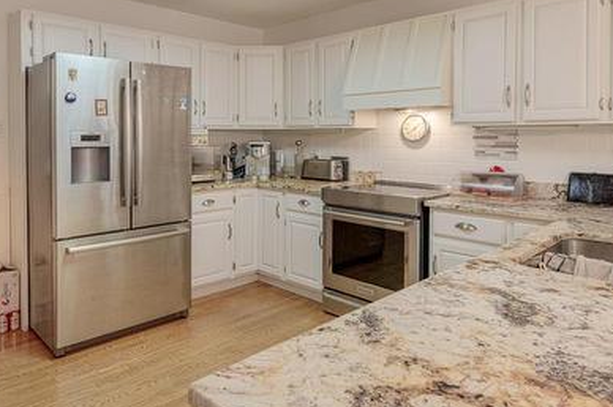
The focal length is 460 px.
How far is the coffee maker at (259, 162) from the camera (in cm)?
441.0
